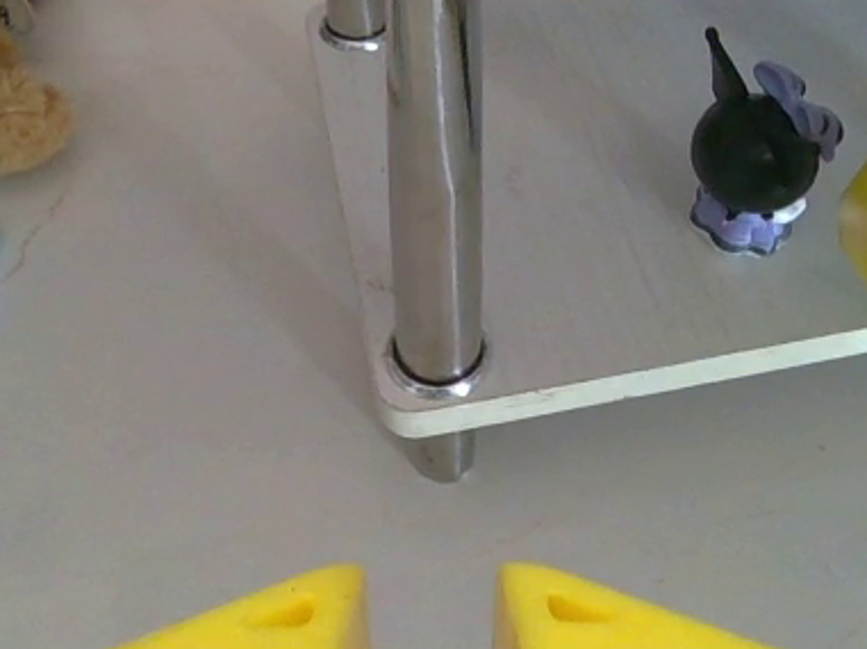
I need to know whether the dark-headed figurine at <761, 142> is less than 8 cm from the hand's fingertips.
A) No
B) Yes
A
